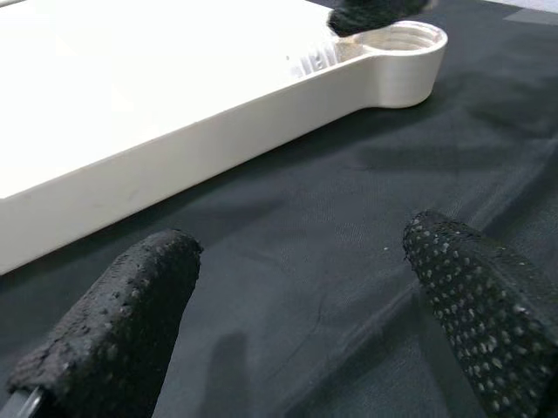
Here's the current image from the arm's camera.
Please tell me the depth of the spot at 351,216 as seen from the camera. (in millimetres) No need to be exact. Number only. 180
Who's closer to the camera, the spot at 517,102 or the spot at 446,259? spot at 446,259
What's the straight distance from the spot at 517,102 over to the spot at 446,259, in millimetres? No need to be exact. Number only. 215
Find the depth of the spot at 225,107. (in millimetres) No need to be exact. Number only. 183
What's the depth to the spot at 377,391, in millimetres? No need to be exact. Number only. 122
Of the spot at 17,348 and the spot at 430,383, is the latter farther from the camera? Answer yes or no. No.
